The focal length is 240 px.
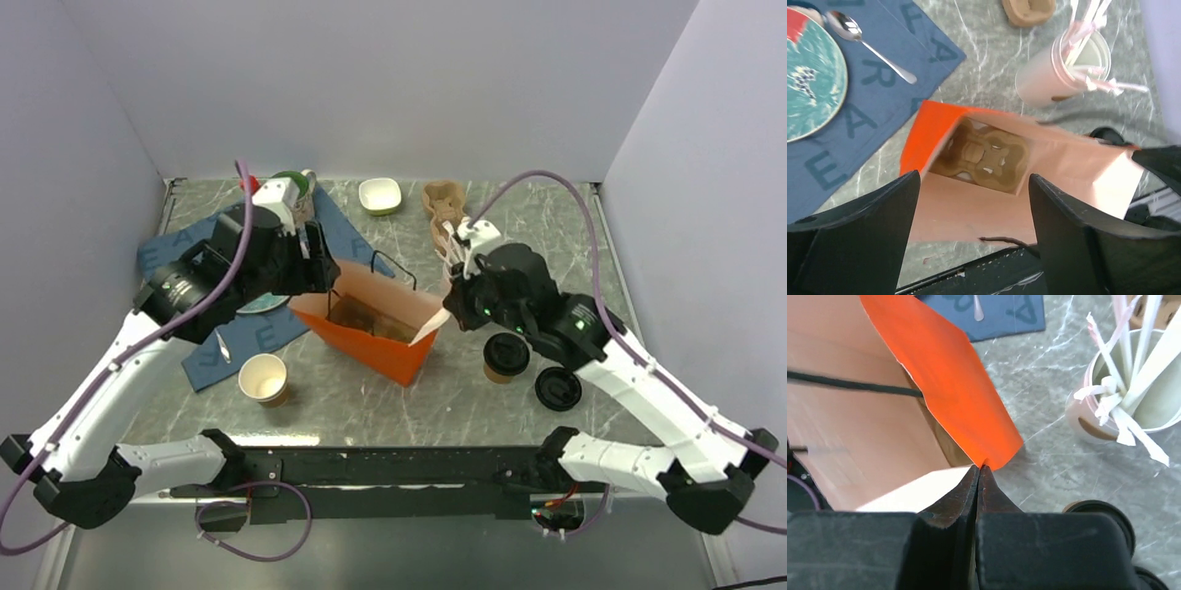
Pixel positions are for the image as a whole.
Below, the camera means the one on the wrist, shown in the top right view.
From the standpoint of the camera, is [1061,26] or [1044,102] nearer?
[1044,102]

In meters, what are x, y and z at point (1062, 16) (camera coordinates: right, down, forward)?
(0.189, -0.318, 0.568)

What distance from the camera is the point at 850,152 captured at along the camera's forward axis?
0.401 metres

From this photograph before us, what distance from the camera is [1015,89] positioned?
0.514 m

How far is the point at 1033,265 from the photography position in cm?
50.0

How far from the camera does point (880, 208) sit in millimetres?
95

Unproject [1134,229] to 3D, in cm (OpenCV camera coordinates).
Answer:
(4.3, 2.3, 6.8)

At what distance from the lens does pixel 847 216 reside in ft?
0.253

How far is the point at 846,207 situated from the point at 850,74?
0.393 meters

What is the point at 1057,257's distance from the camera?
0.095 metres

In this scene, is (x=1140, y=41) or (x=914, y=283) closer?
(x=914, y=283)

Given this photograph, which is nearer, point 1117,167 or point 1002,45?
point 1117,167

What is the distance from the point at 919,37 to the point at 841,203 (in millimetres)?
325

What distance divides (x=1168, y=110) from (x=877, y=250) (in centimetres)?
81.8

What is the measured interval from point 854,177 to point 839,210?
361 mm

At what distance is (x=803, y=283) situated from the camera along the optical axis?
0.060 metres

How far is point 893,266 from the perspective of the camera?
0.109 meters
